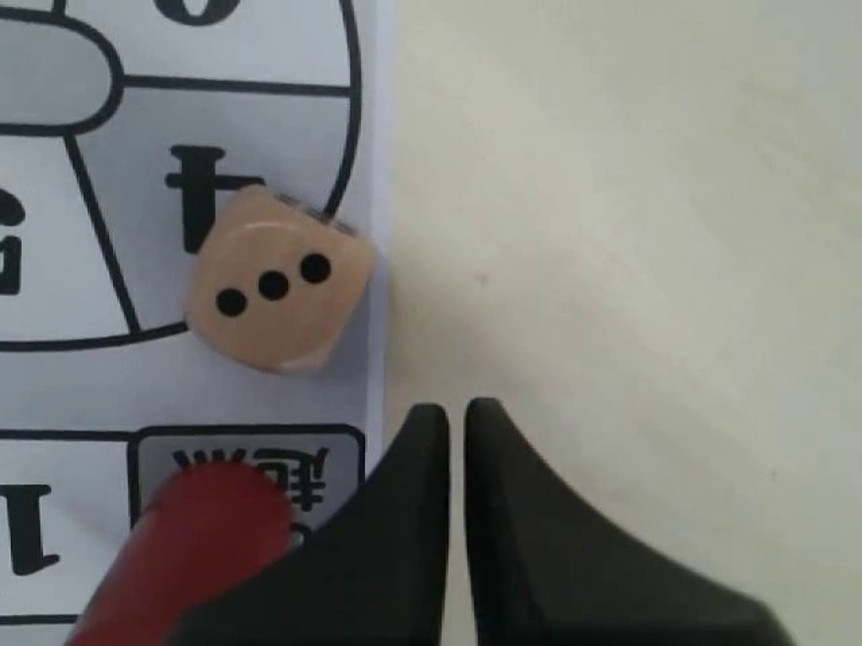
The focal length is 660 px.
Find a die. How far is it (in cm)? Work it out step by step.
Pixel: (283, 275)
Edge pixels: (238, 359), (312, 211)
Span in pixels = sqrt((312 - 238)**2 + (359 - 211)**2) = 165 px
Real span ~ 3.1 cm
Depth = focal length * real span / span in pixels = 660 * 3.1 / 165 = 12.4 cm
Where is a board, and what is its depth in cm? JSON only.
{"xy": [144, 108], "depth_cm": 14.1}
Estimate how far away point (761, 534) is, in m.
0.18
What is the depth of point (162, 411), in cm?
15.4
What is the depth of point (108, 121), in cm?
14.0
